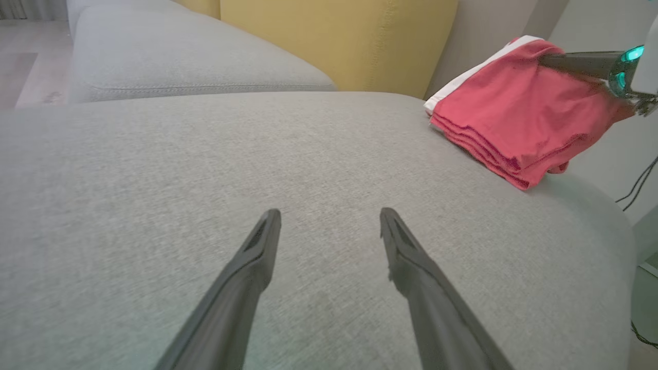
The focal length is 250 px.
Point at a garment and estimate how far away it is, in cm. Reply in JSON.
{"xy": [514, 118], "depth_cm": 28.8}
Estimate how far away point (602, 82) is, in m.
0.251
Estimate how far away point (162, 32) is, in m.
0.602
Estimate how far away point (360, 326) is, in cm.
11.7
